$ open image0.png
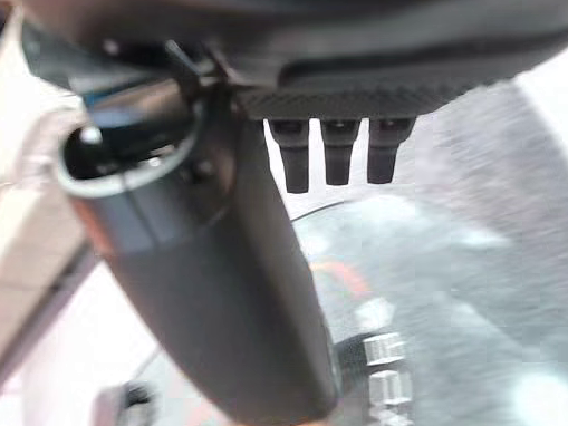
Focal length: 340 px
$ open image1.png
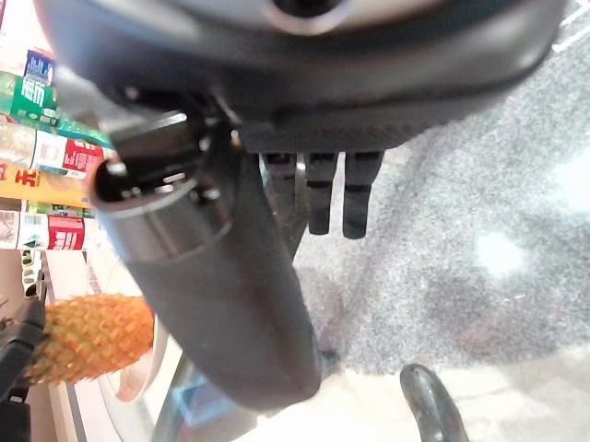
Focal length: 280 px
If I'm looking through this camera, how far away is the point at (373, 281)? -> I'd estimate 522 millimeters.
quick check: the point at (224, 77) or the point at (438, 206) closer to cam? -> The point at (224, 77) is closer to the camera.
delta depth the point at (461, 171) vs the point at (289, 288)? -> 375 millimeters.
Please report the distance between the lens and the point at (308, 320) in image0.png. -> It's about 78 millimeters away.
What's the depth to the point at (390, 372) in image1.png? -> 484 millimeters.
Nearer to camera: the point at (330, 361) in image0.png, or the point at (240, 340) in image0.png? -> The point at (240, 340) in image0.png, it seems.
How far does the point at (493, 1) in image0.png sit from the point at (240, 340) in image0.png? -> Roughly 66 millimeters.
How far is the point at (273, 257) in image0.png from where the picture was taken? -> Close to 64 millimeters.
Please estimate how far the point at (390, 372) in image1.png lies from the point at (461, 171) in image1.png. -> They're about 361 millimeters apart.
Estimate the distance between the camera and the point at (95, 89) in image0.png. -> Approximately 51 millimeters.
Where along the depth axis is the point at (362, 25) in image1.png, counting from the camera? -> The camera is 39 millimeters from the point at (362, 25) in image1.png.
